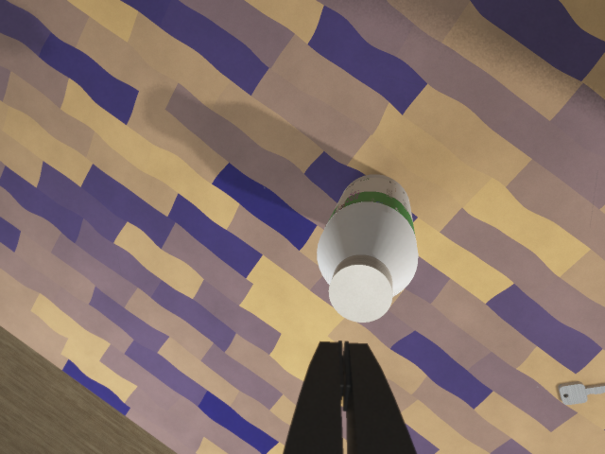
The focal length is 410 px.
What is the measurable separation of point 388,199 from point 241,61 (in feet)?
0.555

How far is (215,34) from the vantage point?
32.5 centimetres

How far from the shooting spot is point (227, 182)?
360 millimetres

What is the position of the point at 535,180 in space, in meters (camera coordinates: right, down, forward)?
(0.176, -0.035, 0.308)

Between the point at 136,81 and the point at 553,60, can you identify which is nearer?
the point at 553,60

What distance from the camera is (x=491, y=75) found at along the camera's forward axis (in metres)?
0.294

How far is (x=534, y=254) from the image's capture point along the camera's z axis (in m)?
0.325

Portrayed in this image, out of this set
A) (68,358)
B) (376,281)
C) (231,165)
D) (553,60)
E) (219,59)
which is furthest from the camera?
(68,358)

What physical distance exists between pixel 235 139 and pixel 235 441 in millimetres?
327

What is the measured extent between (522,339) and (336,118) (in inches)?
9.58

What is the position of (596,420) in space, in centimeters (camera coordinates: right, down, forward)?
(25.6, 16.8, 35.5)

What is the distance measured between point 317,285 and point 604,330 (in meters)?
0.237

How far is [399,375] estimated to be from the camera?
0.382 meters

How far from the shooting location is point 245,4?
0.314m

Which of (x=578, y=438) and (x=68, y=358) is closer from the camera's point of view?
(x=578, y=438)

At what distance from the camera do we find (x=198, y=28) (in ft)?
1.071

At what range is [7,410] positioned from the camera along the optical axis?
5.314 feet
